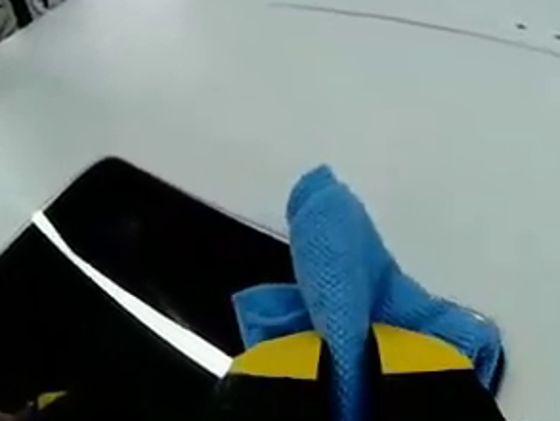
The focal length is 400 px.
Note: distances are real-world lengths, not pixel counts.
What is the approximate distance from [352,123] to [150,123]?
13.1cm

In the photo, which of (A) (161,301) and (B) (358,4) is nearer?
(A) (161,301)

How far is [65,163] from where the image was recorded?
0.24 meters

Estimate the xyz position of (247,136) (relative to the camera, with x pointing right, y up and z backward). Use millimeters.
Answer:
(-18, 41, -223)

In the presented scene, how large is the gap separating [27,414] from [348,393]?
13.1cm

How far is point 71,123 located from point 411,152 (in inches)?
9.41

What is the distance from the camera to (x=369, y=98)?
0.750 ft

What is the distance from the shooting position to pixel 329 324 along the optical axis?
0.354 feet

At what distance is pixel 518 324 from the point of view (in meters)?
0.12

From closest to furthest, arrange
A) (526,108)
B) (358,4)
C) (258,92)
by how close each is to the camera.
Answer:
(526,108), (258,92), (358,4)

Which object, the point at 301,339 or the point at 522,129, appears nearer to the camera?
the point at 301,339

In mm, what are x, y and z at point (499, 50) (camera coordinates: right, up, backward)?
(160, 114, -246)

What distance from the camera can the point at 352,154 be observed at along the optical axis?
0.656ft

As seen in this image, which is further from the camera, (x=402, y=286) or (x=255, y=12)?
(x=255, y=12)

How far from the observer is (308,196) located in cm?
13.8

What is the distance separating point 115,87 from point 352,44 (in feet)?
0.62

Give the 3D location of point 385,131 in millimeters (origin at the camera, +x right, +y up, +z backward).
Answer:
(56, 42, -207)

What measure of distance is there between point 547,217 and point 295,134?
0.448 ft

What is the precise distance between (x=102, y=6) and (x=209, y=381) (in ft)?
1.77

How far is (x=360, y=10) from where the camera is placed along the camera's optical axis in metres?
0.32

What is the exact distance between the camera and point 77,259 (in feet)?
0.58

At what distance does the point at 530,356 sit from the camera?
11.6 cm

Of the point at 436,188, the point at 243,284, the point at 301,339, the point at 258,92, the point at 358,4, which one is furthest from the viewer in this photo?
the point at 358,4
